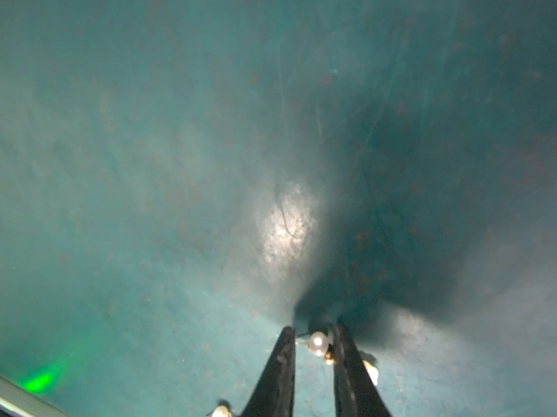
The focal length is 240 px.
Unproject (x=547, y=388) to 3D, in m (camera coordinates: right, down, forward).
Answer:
(0.097, 0.061, 0.076)

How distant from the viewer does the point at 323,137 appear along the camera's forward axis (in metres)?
0.076

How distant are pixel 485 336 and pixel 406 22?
0.099 meters

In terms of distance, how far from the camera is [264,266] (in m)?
0.098

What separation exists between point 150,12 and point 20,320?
18.4cm

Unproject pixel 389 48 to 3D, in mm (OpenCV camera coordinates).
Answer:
(31, -42, 63)

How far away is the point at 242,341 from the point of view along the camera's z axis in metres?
0.114

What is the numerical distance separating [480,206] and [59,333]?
0.218 meters

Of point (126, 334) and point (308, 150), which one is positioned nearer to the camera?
point (308, 150)

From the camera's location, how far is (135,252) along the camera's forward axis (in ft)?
0.385

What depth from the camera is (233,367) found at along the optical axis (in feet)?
0.398

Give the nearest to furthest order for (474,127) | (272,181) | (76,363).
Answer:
(474,127) < (272,181) < (76,363)

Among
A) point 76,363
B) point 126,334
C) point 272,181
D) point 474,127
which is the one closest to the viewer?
point 474,127

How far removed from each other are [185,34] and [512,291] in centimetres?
13.2

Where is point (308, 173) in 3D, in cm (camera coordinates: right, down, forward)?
(1.1, -1.1, 8.1)

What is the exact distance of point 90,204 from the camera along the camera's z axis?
0.117m

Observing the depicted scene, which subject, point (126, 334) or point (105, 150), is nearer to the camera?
point (105, 150)

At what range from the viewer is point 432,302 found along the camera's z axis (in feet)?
0.262

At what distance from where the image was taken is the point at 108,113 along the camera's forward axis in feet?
0.325

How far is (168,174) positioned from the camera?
0.324 ft

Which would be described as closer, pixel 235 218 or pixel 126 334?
pixel 235 218
